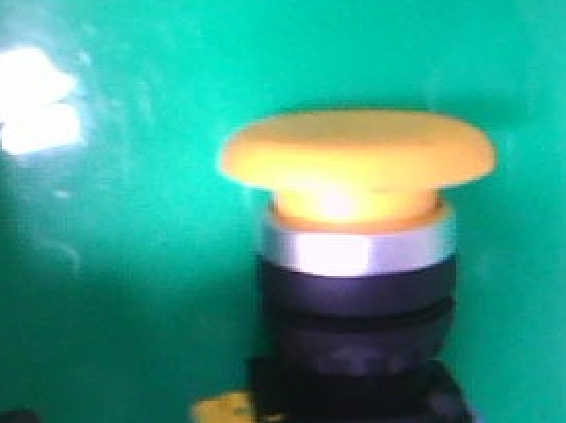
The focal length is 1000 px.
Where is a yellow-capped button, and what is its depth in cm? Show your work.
Pixel: (362, 170)
Edge pixels: (221, 170), (489, 170)
Size in pixels = 489 − 221 = 268 px
Physical size ≈ 3.9 cm
Distance from the camera = focal length × physical size / size in pixels = 1000 × 3.9 / 268 = 14.6 cm
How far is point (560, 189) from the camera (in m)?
0.17
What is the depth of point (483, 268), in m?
0.17
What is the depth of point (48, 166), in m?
0.16
